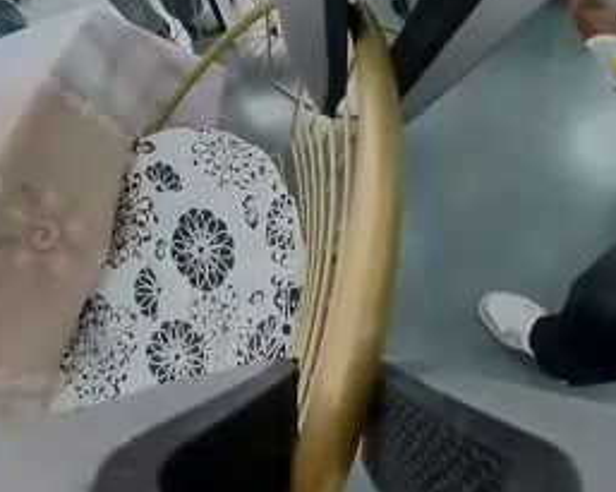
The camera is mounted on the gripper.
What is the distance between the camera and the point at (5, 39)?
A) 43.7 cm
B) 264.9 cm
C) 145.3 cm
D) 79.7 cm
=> A) 43.7 cm
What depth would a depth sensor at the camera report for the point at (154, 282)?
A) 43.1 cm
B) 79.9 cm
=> A) 43.1 cm
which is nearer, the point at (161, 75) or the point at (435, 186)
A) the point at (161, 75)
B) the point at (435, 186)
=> A) the point at (161, 75)
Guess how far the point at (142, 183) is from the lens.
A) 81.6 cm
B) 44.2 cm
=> B) 44.2 cm
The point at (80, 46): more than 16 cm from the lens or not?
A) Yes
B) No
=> A) Yes
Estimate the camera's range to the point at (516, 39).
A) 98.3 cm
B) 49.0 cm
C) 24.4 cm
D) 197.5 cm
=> A) 98.3 cm
